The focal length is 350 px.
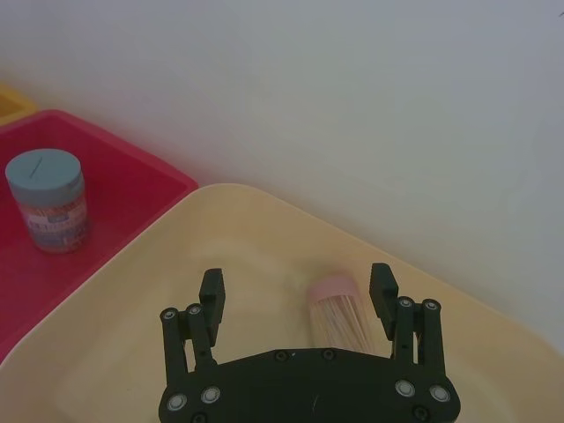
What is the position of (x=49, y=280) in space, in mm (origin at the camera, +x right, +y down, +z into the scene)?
(-192, 57, 282)

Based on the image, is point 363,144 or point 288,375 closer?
point 288,375

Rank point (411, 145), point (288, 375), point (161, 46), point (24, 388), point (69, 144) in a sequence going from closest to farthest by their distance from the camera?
point (288, 375) < point (24, 388) < point (411, 145) < point (161, 46) < point (69, 144)

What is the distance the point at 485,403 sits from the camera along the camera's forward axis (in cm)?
30.0

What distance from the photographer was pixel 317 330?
12.27 inches

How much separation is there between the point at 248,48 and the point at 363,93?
0.094m

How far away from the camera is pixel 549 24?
0.191m

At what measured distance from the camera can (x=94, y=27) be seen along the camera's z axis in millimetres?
307

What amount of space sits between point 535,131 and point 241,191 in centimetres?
22.5

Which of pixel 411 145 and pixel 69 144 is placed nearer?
pixel 411 145

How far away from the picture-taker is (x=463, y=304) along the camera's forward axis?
0.288 metres

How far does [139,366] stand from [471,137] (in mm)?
290

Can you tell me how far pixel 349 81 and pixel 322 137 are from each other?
50 mm

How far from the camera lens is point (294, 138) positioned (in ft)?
0.966

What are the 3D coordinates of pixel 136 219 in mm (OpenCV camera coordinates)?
(-147, 9, 344)

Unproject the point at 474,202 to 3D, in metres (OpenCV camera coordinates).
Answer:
(0.145, -0.007, 0.261)

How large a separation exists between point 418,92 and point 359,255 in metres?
0.142

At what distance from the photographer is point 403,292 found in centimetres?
30.5

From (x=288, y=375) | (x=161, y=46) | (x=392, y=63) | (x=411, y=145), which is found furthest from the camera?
(x=161, y=46)

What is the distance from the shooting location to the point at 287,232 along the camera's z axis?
321 millimetres

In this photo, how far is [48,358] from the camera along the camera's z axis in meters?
0.199

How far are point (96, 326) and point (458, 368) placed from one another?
0.306 m
